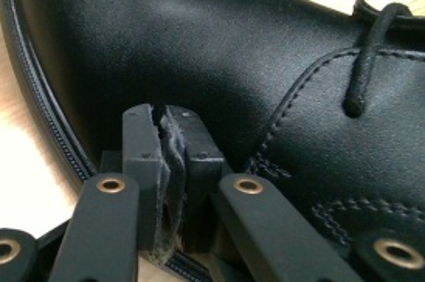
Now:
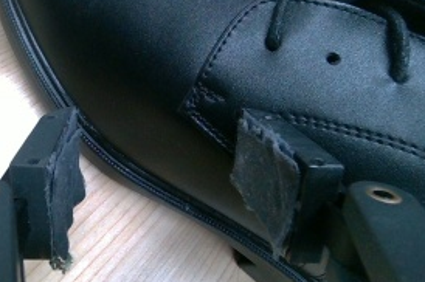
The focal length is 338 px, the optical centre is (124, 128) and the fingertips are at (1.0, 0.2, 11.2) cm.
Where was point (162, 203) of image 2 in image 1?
out of view
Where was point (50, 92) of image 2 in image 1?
[69, 155]
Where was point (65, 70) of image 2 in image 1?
[88, 132]
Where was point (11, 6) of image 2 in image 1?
[27, 57]
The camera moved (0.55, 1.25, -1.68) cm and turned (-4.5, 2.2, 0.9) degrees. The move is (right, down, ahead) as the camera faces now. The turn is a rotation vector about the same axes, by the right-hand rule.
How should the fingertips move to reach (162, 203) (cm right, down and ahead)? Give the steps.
Same point in image 1: out of view, so can't triangulate
Depth by eye ≈ 14.5 cm
Right of the camera = (x - centre x) * depth / focal length = (162 - 124) * 14.5 / 338 = 1.6 cm
Down from the camera = (y - centre y) * depth / focal length = (203 - 128) * 14.5 / 338 = 3.2 cm
From the fingertips = (right, down, depth) - fingertips = (1.6, 3.2, 14.5) - (1.0, 0.2, 11.2) = (0.6, 3.0, 3.3) cm
Is that point where the fingertips would close? no
